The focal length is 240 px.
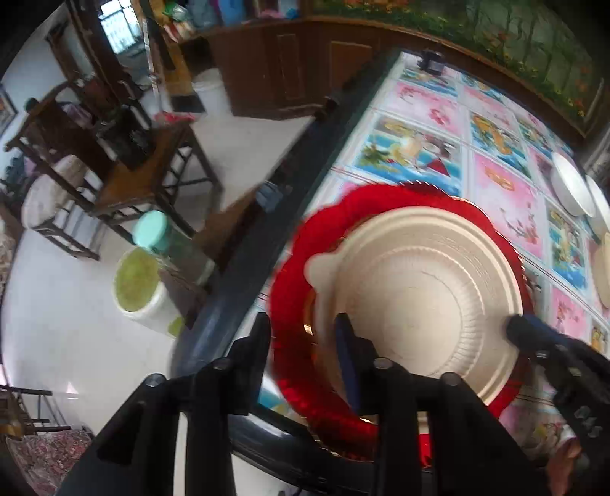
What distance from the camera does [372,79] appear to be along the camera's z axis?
31.8cm

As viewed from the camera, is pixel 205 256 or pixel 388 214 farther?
pixel 205 256

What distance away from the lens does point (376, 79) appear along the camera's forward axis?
0.32 meters

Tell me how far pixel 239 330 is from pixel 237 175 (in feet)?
3.94

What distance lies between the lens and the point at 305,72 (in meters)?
1.10

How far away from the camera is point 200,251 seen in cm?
42.1

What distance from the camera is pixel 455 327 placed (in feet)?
0.46

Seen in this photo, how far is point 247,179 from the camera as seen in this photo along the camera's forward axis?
3.919 feet

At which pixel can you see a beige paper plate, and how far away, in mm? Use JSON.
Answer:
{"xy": [427, 298], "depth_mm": 152}

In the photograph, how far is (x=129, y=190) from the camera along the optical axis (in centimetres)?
62.6

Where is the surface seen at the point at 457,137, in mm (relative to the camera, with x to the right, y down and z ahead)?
(222, -173, 249)

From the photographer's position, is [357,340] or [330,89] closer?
[357,340]

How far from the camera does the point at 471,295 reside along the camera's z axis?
0.14 meters

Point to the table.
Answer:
(496, 126)

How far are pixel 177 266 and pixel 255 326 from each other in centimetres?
31.2

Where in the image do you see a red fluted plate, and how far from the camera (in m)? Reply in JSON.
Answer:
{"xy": [301, 267], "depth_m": 0.143}

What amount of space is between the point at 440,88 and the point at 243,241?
46.8cm

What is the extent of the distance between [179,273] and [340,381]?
13.95 inches

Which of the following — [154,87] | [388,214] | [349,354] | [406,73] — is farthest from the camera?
[154,87]

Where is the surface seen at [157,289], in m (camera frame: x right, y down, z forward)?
(-0.422, 0.089, 0.589)
